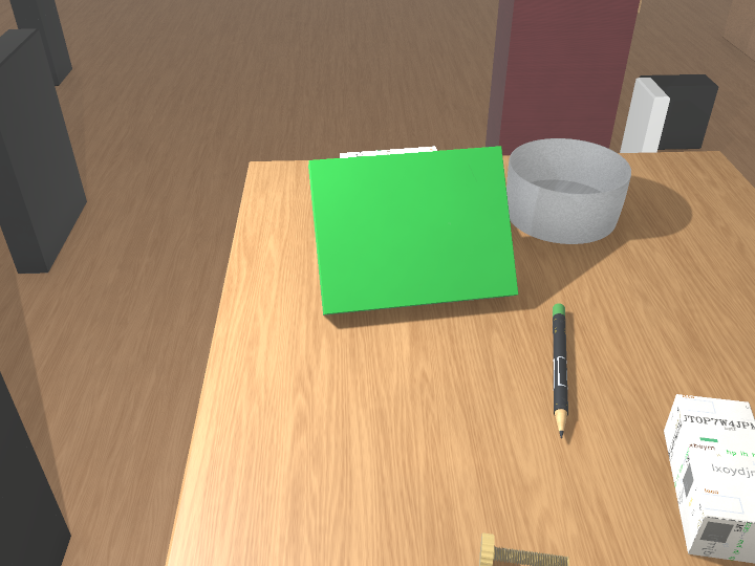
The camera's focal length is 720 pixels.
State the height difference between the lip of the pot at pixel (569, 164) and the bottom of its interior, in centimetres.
4
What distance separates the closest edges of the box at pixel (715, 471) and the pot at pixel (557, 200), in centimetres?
22
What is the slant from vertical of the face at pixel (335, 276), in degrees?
40
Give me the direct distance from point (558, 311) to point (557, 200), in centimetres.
11
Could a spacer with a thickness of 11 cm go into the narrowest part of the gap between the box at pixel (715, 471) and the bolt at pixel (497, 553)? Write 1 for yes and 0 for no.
0
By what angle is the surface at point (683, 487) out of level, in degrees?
90
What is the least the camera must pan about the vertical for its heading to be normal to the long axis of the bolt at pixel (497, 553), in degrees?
9
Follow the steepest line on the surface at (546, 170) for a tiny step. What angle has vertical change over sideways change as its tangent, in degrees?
86
